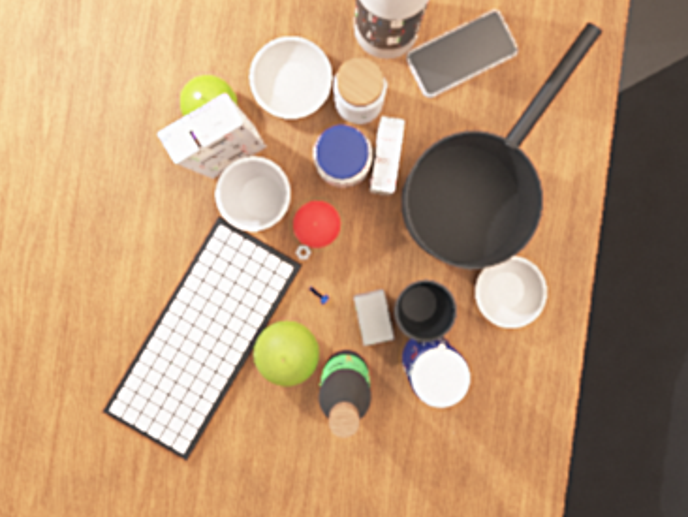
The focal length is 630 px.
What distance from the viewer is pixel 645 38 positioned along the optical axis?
1.772m

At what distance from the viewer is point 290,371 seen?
0.787 meters

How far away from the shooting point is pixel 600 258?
1.333 meters

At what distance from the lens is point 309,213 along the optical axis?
800 mm

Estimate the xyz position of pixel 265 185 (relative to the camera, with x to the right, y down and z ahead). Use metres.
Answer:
(-0.106, -0.101, 0.849)

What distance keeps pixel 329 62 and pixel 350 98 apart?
14.0 centimetres

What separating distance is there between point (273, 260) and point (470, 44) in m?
0.397

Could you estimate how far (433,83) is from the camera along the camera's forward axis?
2.747 ft

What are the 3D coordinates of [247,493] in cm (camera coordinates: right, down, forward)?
(-13.0, 31.4, 86.9)

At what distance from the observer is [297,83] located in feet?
2.768

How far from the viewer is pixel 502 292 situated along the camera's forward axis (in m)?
0.851

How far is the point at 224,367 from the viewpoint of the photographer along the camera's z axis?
0.846 metres

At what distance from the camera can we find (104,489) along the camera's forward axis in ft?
2.857

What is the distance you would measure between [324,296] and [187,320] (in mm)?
184

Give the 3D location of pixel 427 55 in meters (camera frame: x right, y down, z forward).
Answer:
(0.114, -0.277, 0.836)
